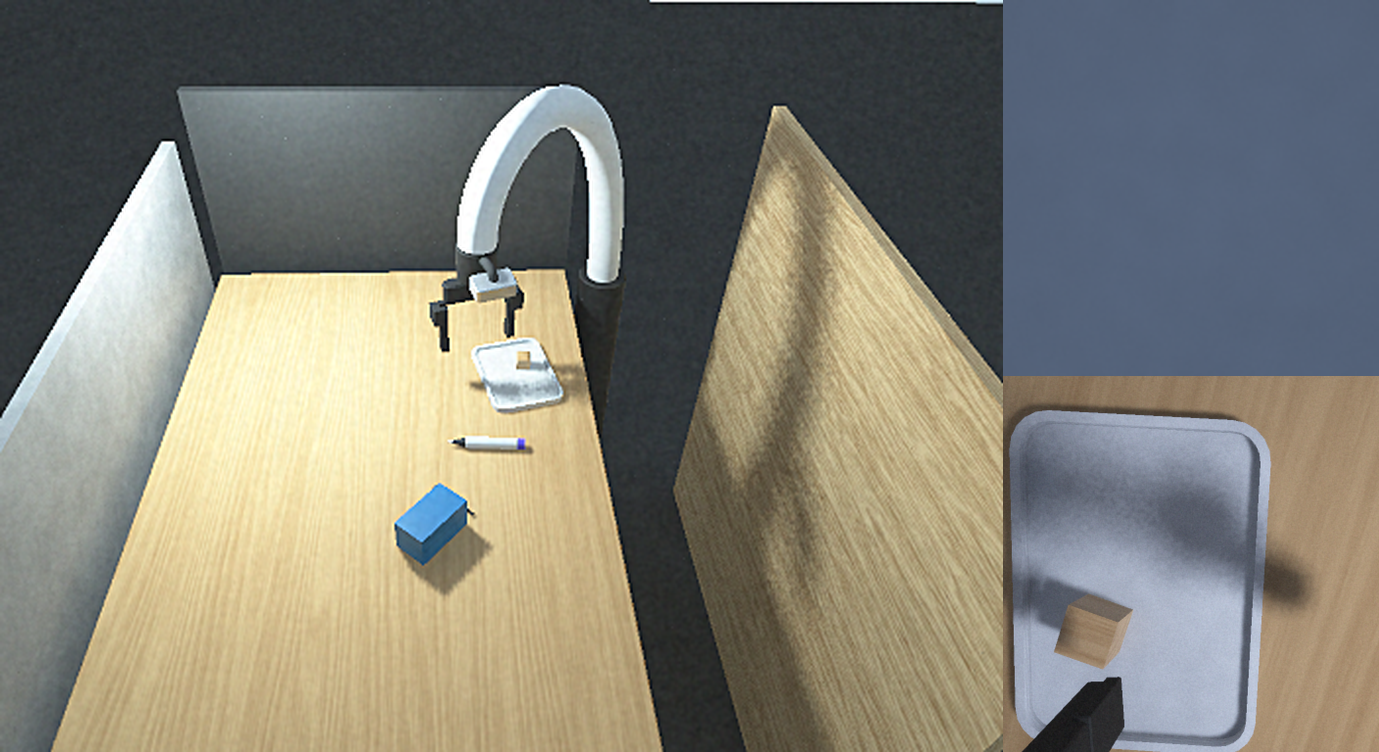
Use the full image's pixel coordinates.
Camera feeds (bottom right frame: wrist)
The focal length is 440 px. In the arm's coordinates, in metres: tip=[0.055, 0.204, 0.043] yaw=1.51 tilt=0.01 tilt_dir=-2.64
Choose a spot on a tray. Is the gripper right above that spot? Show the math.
Tray: at (1149, 554)
Spot straight below the gripper: (1265, 637)
Offset right in the image ≈ -0.055 m
Offset up in the image ≈ 0.042 m
Image right, in the arm's axes = (cos(yaw), sin(yaw)) = (cos(1.51), sin(1.51)) = (0.061, 0.998)
Image up, in the arm's axes = (-sin(yaw), cos(yaw)) = (-0.998, 0.061)
Move = offset right · image right + offset up · image up = -0.055 · (0.061, 0.998) + 0.042 · (-0.998, 0.061) = (-0.045, -0.052) m
Target = tip + move = (0.055, 0.204) + (-0.045, -0.052) = (0.010, 0.152) m
Length of the move = √((-0.045)² + (-0.052)²) = 0.069 m
Lined up (within 0.02 m)? 0.069 ≥ 0.02, so no
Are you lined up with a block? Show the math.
Block: at (1093, 630)
Spot straight below the gripper: (1265, 637)
Offset right in the image ≈ -0.075 m
Offset up in the image ≈ 0.011 m
Image right, in the arm's axes = (cos(yaw), sin(yaw)) = (cos(1.51), sin(1.51)) = (0.061, 0.998)
Image up, in the arm's axes = (-sin(yaw), cos(yaw)) = (-0.998, 0.061)
Move = offset right · image right + offset up · image up = -0.075 · (0.061, 0.998) + 0.011 · (-0.998, 0.061) = (-0.016, -0.074) m
Target = tip + move = (0.055, 0.204) + (-0.016, -0.074) = (0.039, 0.130) m
Length of the move = √((-0.016)² + (-0.074)²) = 0.076 m
Lined up (within 0.02 m)? 0.076 ≥ 0.02, so no
